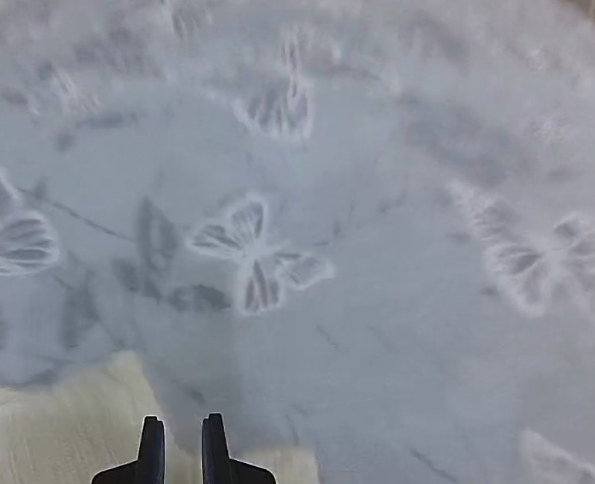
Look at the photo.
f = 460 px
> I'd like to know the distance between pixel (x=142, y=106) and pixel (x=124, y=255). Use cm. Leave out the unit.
13.6
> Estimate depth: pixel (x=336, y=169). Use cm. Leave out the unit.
26.7
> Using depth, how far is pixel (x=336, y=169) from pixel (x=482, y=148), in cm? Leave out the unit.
11.1
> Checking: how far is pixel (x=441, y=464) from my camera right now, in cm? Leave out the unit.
16.4
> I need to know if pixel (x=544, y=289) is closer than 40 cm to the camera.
yes
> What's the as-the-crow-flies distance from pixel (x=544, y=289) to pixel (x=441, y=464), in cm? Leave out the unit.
11.5
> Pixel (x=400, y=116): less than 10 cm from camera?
no
